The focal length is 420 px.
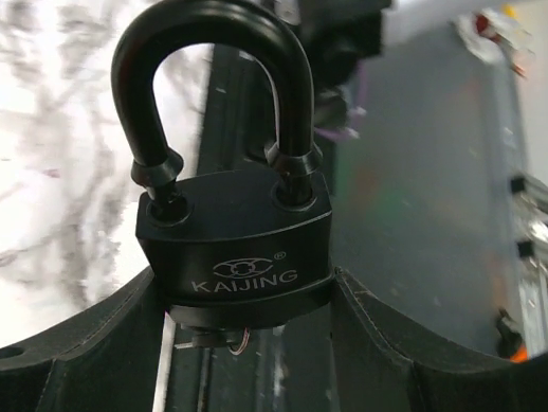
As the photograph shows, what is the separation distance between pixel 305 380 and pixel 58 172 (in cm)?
27.1

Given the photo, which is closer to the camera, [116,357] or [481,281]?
[116,357]

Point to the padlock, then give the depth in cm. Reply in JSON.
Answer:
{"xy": [234, 242], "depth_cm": 11.0}

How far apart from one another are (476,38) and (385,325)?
0.782 metres

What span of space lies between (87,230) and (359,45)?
25.7 centimetres

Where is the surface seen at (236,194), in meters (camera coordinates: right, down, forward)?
(-0.011, -0.003, 0.117)

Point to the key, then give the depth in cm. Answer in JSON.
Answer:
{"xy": [203, 335], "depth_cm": 14.2}

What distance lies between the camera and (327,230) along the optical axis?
118mm

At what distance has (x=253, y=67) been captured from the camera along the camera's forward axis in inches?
17.33

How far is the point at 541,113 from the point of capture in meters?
1.911

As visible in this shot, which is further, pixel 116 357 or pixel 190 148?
pixel 190 148

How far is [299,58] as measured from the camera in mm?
88

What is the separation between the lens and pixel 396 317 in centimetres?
9.6

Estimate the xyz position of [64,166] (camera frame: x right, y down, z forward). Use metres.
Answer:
(-0.156, -0.029, 0.306)

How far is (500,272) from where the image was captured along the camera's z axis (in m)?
0.608

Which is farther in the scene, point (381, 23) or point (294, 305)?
point (381, 23)

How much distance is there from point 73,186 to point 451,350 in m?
0.296

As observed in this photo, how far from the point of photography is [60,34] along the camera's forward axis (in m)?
0.332

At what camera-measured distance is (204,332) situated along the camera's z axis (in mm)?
139
